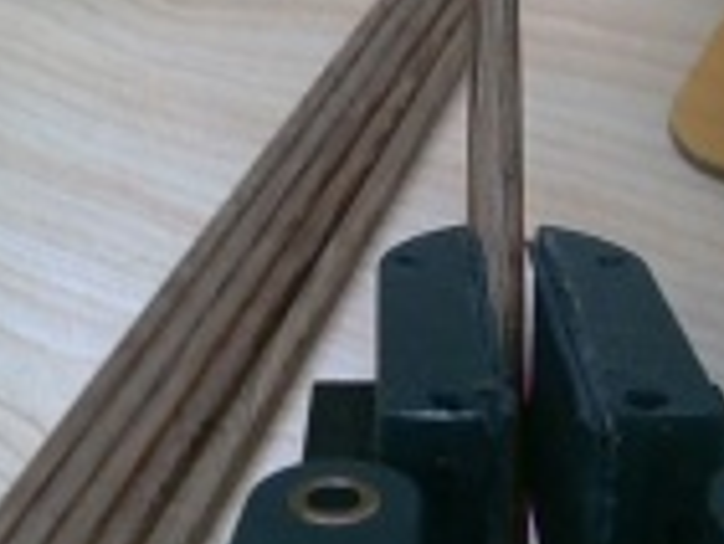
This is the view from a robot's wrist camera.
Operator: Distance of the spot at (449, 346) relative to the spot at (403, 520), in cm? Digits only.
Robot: 1.8
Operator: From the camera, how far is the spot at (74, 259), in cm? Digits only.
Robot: 22.2
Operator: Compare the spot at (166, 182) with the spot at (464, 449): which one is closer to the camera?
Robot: spot at (464, 449)
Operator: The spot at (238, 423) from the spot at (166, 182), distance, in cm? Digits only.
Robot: 6.0
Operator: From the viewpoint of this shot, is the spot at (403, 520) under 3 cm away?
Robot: no
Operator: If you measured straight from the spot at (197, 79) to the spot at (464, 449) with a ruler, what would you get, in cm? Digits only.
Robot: 18.1
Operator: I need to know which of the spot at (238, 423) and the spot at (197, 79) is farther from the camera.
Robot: spot at (197, 79)
